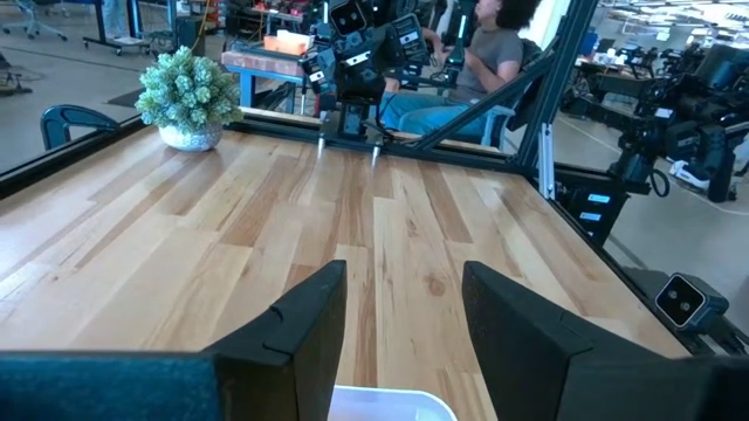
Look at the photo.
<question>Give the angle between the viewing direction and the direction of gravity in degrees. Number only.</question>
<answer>63</answer>
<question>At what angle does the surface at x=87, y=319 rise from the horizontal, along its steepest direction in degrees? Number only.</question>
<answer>0</answer>
